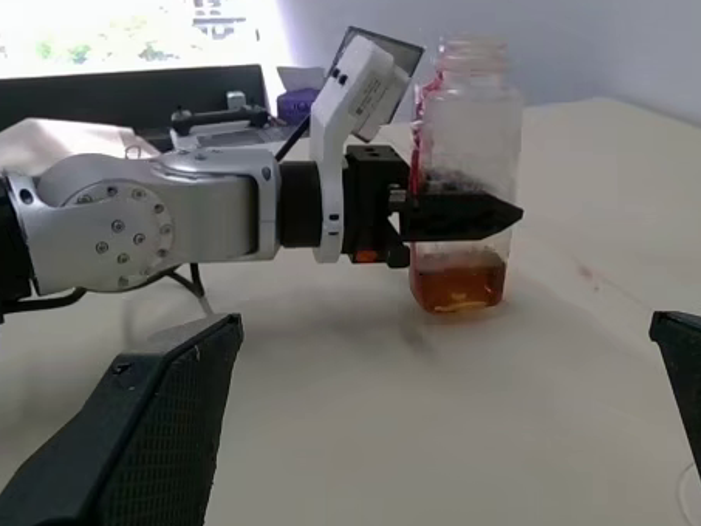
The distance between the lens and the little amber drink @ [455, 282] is 37.6 centimetres.
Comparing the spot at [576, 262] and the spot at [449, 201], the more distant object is the spot at [576, 262].
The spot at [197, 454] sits 8.2 centimetres from the camera.
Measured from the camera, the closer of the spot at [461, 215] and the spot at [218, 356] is the spot at [218, 356].
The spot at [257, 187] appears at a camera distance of 32.3 centimetres.
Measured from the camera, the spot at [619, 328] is 38.1 centimetres away.
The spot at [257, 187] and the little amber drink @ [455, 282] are 13.6 centimetres apart.
